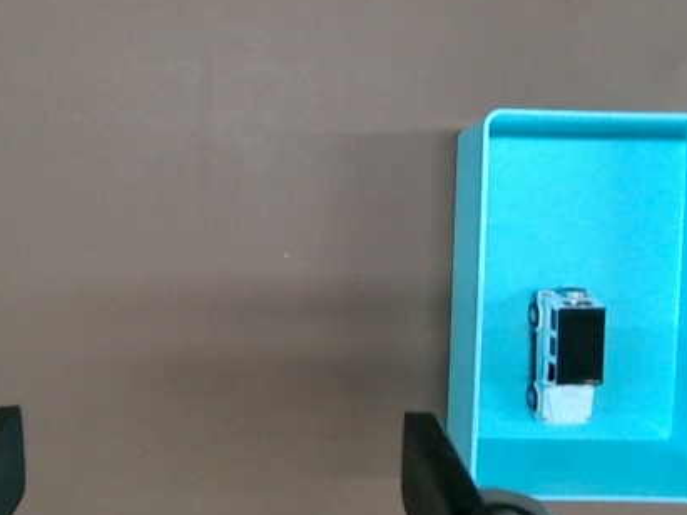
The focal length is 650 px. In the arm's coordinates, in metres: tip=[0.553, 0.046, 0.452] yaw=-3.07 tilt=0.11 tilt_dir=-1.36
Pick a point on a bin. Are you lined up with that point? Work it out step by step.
Bin: at (465, 290)
Where the gripper would land: (253, 250)
Gap right in the image ≈ 0.187 m
Gap up in the image ≈ -0.031 m
Image right, in the arm's axes = (cos(yaw), sin(yaw)) = (cos(-3.07), sin(-3.07)) = (-0.997, -0.072)
Image up, in the arm's axes = (-sin(yaw), cos(yaw)) = (0.072, -0.997)
Move = gap right × image right + gap up × image up = 0.187 × (-0.997, -0.072) + (-0.031) × (0.072, -0.997) = (-0.189, 0.017) m
Goal = tip + move = (0.553, 0.046) + (-0.189, 0.017) = (0.364, 0.063) m
Distance to move = √((-0.189)² + 0.017²) = 0.190 m
Lined up (within 0.02 m)? 0.190 ≥ 0.02, so no
